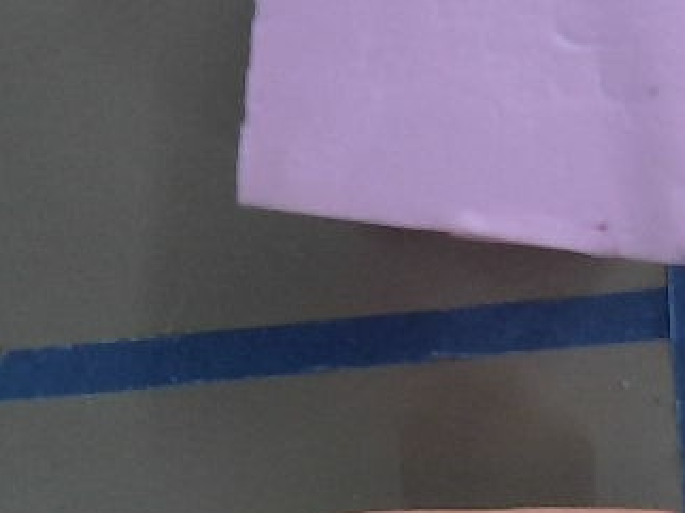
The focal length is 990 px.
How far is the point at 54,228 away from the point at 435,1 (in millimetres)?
97

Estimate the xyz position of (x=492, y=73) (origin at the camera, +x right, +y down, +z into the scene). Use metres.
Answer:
(0.018, -0.022, 0.120)

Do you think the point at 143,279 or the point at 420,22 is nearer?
the point at 420,22

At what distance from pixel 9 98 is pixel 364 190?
0.09 metres

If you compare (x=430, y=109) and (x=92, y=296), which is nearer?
(x=430, y=109)

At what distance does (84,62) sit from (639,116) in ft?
0.35

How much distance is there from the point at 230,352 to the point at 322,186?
7.1cm

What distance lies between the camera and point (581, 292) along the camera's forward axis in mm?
179

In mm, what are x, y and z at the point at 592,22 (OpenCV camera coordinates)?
(30, -28, 118)

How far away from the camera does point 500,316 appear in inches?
7.11

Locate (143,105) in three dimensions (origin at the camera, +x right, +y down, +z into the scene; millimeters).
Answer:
(-36, -27, 184)

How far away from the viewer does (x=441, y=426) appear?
184 millimetres

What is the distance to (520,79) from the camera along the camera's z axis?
0.391ft

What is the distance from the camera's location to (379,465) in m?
0.19

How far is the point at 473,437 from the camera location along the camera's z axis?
184 mm

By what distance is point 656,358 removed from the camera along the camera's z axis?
0.586ft

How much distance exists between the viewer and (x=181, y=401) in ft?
0.62

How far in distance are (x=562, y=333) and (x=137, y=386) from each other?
8.0 centimetres

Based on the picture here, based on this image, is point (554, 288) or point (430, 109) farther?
point (554, 288)

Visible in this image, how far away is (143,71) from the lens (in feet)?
0.60

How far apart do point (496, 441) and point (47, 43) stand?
109 mm
